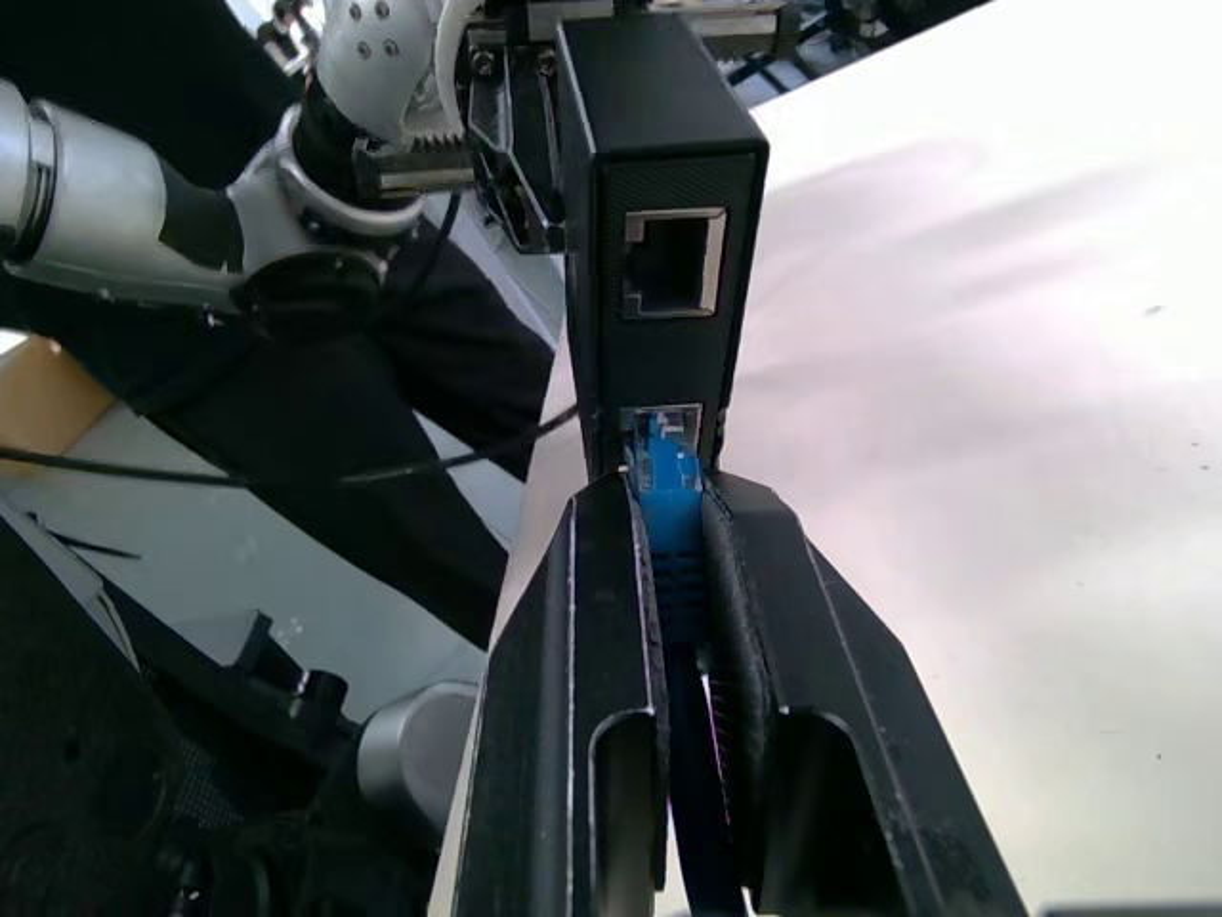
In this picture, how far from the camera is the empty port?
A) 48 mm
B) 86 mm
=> B) 86 mm
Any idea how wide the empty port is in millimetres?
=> 11 mm
